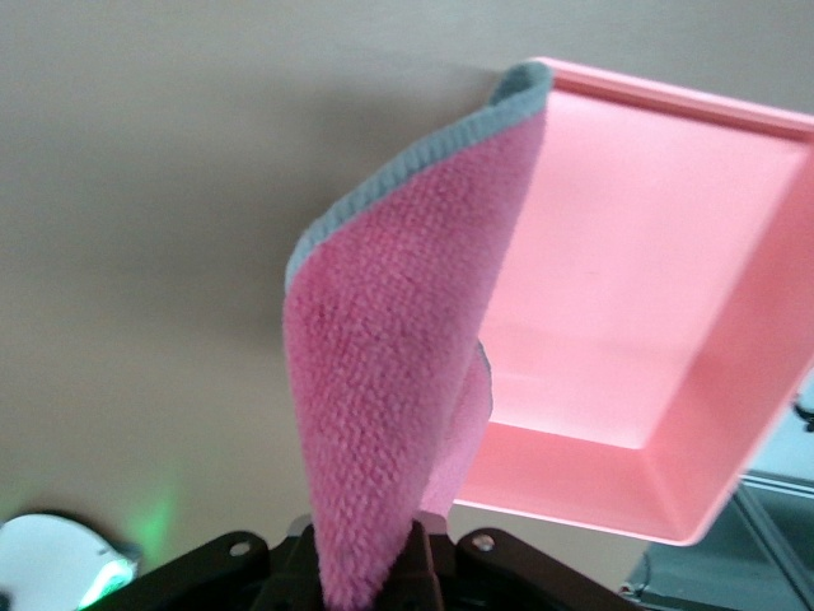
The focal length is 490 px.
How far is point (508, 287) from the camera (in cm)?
41.1
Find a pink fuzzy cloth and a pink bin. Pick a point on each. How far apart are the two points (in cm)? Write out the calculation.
Pink fuzzy cloth: pixel (396, 345), depth ≈ 13.0 cm
Pink bin: pixel (636, 255), depth ≈ 39.0 cm
Offset in the image plane ≈ 19.1 cm
Depth offset = 39.0 − 13.0 = 26.0 cm
Total distance = √(offset in the image plane² + depth offset²) = √(19.1² + 26.0²) = 32.3 cm
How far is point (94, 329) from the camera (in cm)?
46.3
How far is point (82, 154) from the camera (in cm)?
39.0
